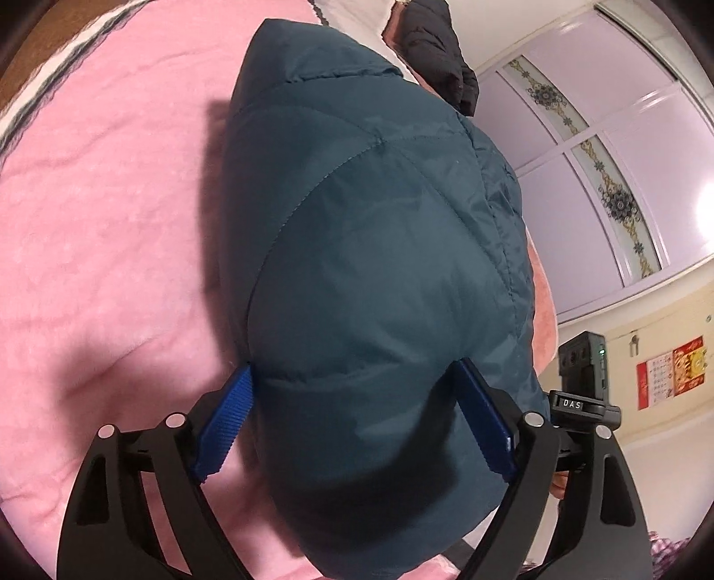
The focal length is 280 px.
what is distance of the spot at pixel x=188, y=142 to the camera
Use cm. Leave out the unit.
14.4

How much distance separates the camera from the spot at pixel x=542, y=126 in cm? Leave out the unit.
107.4

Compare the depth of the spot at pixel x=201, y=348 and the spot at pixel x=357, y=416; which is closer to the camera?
spot at pixel x=357, y=416

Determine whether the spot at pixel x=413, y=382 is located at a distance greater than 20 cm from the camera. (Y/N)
N

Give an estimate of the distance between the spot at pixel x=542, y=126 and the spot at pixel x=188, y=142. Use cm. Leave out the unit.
171.8

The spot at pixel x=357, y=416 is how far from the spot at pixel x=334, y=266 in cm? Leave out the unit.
5.3

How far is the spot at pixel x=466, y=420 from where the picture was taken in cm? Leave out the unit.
9.0

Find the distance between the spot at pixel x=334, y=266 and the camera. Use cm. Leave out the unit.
9.3

